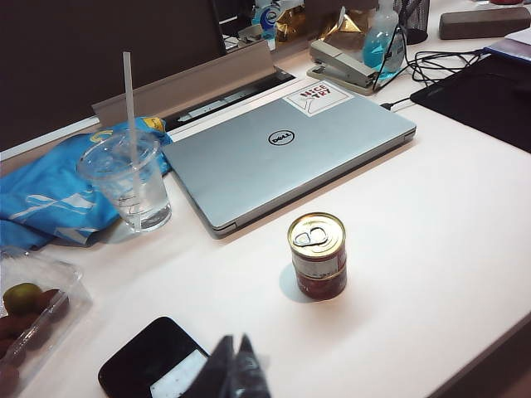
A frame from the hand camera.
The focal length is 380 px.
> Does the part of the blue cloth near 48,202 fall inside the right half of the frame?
no
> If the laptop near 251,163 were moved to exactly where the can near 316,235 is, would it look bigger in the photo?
yes
